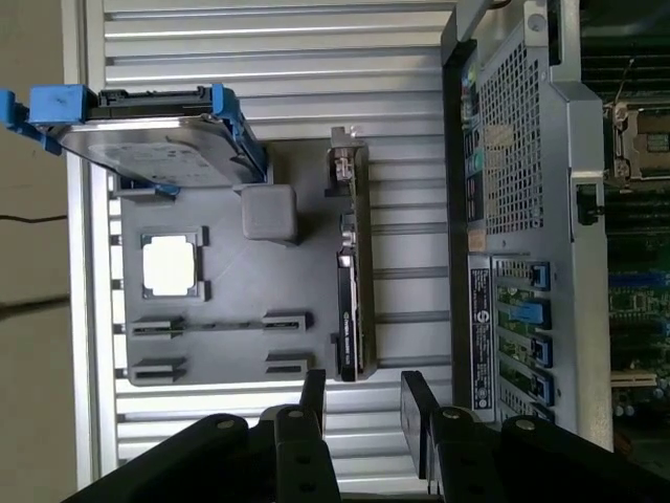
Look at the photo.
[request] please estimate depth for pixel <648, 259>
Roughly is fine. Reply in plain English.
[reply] The range from the camera to pixel <648, 259> is 35 cm.
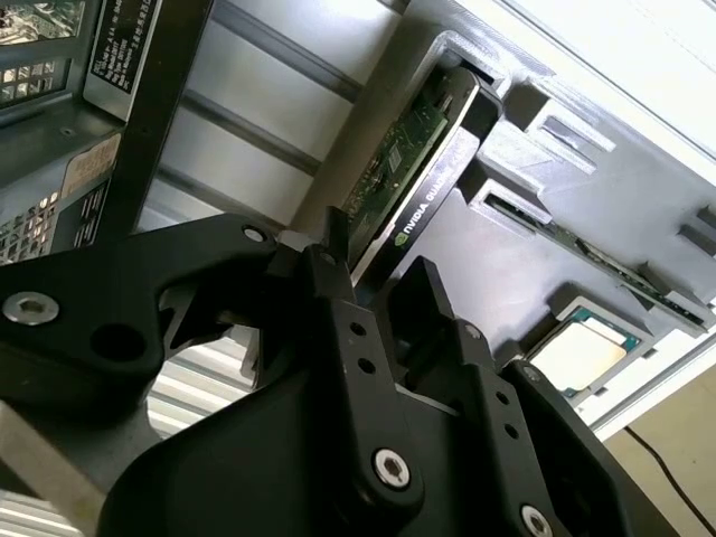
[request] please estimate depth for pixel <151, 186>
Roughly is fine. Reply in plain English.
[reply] The range from the camera to pixel <151, 186> is 20 cm.
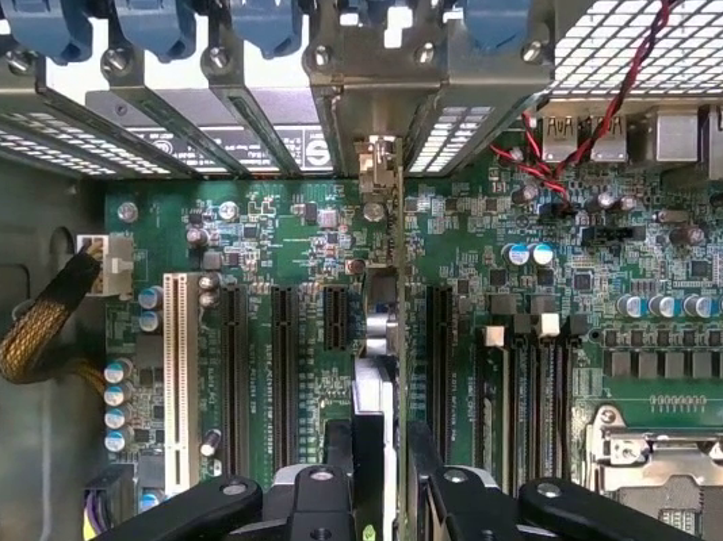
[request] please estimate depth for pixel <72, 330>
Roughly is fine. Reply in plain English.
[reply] The range from the camera to pixel <72, 330> is 19 cm.
